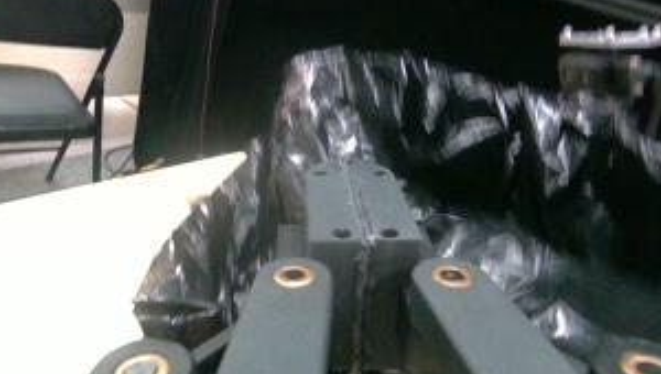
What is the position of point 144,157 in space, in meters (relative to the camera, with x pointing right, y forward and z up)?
(-0.664, 1.661, 0.106)

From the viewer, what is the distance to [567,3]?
43.88 inches

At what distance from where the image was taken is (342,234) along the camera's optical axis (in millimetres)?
86

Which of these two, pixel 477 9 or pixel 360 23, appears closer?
pixel 477 9

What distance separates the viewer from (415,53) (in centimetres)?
133.3

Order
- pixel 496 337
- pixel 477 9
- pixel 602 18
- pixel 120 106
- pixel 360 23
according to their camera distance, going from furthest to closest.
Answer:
pixel 120 106
pixel 360 23
pixel 477 9
pixel 602 18
pixel 496 337

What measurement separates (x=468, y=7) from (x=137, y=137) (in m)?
1.112

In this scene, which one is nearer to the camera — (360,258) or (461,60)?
(360,258)

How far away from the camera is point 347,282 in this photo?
0.084 meters

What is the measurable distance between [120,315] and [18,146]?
1492 mm

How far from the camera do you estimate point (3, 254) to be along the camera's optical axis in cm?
41.0

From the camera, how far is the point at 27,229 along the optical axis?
44.7 centimetres

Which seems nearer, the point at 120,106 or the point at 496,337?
the point at 496,337

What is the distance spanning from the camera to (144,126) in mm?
1582

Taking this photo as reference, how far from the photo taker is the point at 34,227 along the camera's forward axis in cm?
45.2

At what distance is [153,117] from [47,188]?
0.422m

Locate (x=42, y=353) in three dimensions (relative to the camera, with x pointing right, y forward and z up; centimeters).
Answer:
(-21.3, 34.3, -12.3)

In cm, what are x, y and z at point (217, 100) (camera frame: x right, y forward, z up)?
(-41.9, 172.6, 32.0)

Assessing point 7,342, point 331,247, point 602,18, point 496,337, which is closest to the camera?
point 496,337

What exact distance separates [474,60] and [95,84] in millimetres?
1005

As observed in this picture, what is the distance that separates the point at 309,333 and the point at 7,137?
1266 mm

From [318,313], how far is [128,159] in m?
1.919

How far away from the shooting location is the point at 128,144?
76.75 inches
